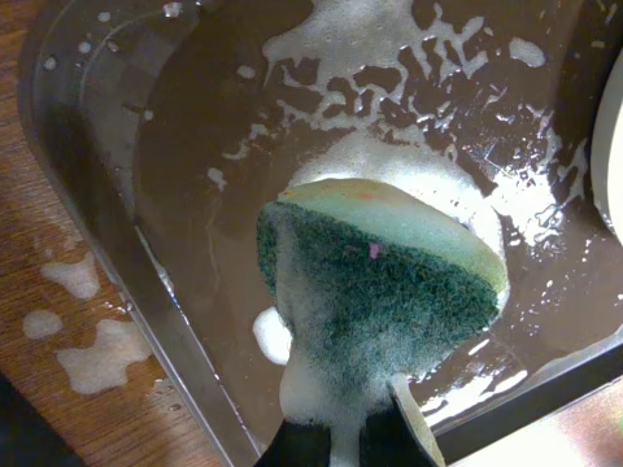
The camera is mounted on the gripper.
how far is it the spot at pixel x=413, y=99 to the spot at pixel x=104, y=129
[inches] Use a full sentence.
The 3D distance between the spot at pixel x=413, y=99 and the spot at pixel x=104, y=129 comes to 4.7 in.
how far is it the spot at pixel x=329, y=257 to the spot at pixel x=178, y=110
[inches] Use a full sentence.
The 3D distance between the spot at pixel x=329, y=257 and the spot at pixel x=178, y=110 comes to 4.1 in.
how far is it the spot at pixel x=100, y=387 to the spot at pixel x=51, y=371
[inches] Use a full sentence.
The 3D distance between the spot at pixel x=100, y=387 and the spot at pixel x=51, y=371 comes to 0.8 in.
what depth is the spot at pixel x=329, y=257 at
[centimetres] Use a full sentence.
Looking through the camera, the spot at pixel x=329, y=257 is about 8.0 cm away.
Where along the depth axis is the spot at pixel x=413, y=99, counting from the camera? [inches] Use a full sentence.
Looking through the camera, the spot at pixel x=413, y=99 is about 6.9 in away.
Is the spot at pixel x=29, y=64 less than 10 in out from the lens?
Yes
